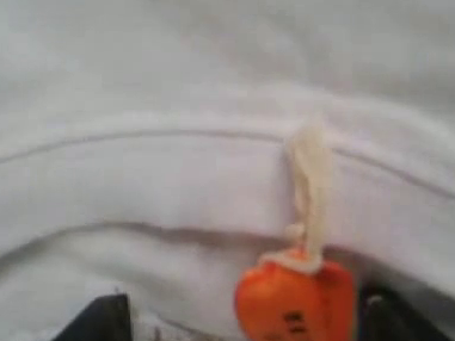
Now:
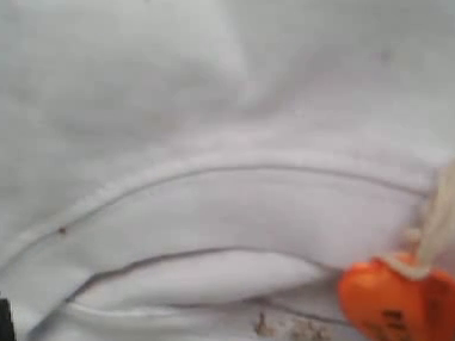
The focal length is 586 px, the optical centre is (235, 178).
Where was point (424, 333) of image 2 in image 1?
moved
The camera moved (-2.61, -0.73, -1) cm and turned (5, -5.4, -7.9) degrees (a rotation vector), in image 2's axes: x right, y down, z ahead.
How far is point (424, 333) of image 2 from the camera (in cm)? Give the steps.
Same point in image 1: it moved, so can't triangulate
Estimated depth ≈ 10.0 cm
